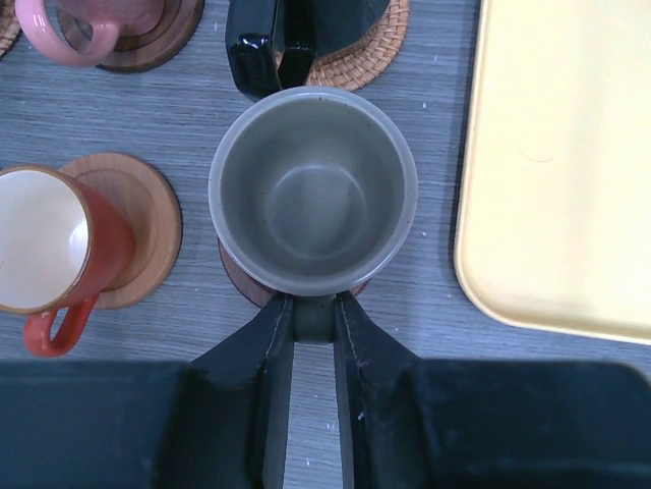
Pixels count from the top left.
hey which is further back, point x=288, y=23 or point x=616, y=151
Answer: Point x=616, y=151.
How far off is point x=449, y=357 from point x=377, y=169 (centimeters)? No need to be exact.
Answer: Approximately 12 cm.
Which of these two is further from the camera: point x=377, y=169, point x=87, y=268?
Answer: Point x=87, y=268.
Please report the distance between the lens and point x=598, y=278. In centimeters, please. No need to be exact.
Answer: Approximately 20 cm.
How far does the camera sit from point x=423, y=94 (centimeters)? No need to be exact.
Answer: Approximately 22 cm.
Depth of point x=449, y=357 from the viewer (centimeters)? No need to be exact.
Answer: Approximately 21 cm.
